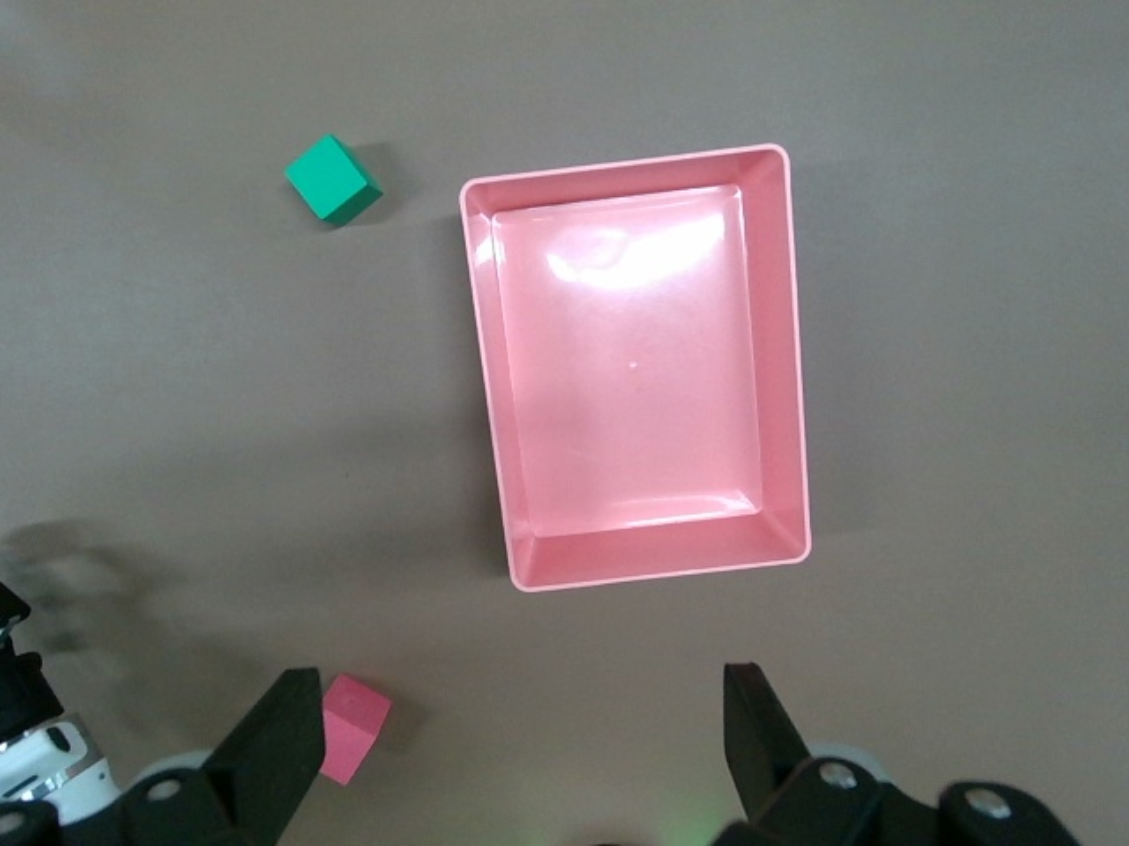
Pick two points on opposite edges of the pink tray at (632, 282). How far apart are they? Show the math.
Physical span ≈ 32.7 cm
Edges: (622, 162), (670, 575)
Apparent span = √((670 − 622)² + (575 − 162)²) = 416 px
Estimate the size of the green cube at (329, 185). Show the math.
Physical span ≈ 5.4 cm
Edges: (307, 204), (358, 161)
Apparent span = √((358 − 307)² + (204 − 161)²) = 67 px
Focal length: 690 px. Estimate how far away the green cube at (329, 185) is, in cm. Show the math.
Depth = focal length × physical span ÷ apparent span = 690 × 5.4 ÷ 67 = 55.6 cm
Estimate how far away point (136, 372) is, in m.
0.619
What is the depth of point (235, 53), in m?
0.569
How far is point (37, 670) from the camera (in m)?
0.539
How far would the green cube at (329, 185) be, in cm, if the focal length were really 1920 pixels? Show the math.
Depth = focal length × physical span ÷ apparent span = 1920 × 5.4 ÷ 67 = 154.7 cm
